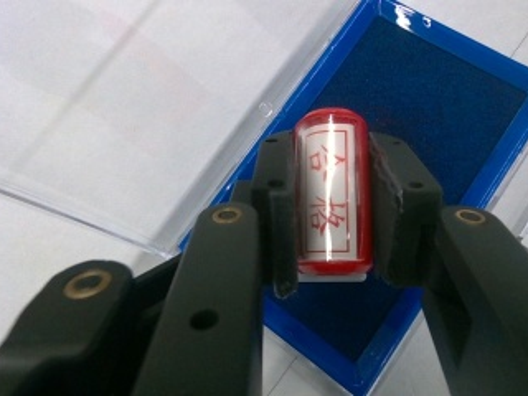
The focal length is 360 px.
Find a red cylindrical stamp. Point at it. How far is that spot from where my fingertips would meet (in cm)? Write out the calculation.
Where the fingertips would meet: at (321, 182), depth ≈ 10.8 cm
Red cylindrical stamp: at (332, 190), depth ≈ 10.2 cm
Forward = object depth - fingertip depth = 10.2 - 10.8 = -0.6 cm
Right of the fingertips ≈ 0.3 cm
Down from the fingertips ≈ 0.2 cm
Total distance = sqrt(forward^2 + right^2 + down^2) = sqrt((-0.6)^2 + 0.3^2 + 0.2^2) = 0.7 cm
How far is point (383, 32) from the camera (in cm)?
14.3
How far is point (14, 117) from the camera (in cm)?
17.1
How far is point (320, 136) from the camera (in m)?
0.106
